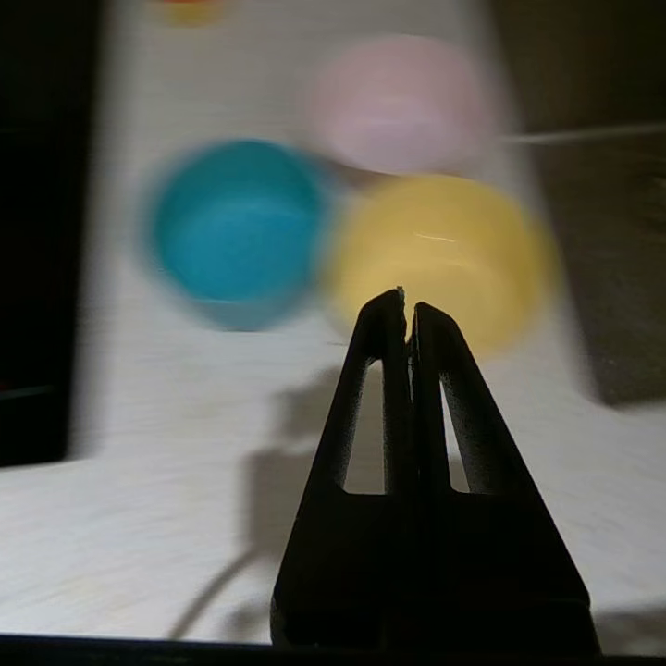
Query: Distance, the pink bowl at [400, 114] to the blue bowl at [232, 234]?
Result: approx 0.164 metres
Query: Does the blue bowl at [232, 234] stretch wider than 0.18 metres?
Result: nope
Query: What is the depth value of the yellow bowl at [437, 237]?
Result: Close to 0.406 metres.
